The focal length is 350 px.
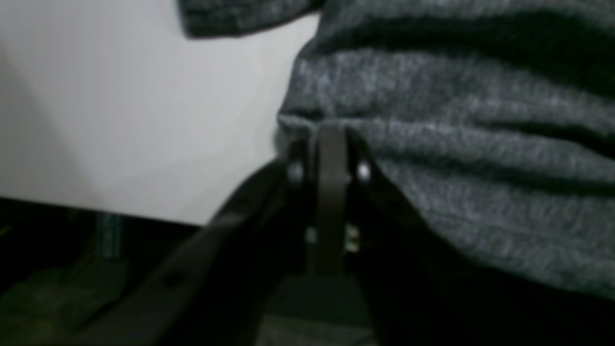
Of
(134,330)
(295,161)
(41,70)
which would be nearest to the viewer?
(134,330)

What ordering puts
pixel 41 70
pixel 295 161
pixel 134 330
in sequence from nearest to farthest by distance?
pixel 134 330 < pixel 295 161 < pixel 41 70

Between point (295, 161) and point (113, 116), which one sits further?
point (113, 116)

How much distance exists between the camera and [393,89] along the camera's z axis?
0.409 feet

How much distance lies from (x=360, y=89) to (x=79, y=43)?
0.109m

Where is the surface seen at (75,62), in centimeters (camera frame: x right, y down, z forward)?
(-9.0, -4.3, 13.7)

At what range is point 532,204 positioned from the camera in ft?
0.431

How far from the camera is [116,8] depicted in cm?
13.3

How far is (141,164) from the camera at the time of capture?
0.141 metres

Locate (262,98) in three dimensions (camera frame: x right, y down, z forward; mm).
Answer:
(-17, -29, 136)

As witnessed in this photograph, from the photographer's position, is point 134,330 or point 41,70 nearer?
point 134,330

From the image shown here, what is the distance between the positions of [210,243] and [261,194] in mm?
20

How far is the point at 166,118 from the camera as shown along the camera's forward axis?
0.453 feet

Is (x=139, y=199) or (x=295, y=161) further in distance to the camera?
(x=139, y=199)

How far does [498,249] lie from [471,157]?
3.7 cm

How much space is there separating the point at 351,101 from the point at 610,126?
9.7 cm

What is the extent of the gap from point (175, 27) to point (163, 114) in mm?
33

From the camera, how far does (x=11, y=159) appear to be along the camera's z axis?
0.144 metres

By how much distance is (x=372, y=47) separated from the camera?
125 millimetres

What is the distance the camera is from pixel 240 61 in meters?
0.134

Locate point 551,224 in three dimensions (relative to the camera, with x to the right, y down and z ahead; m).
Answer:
(0.096, 0.020, 0.132)

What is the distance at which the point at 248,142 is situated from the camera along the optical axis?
0.453 feet
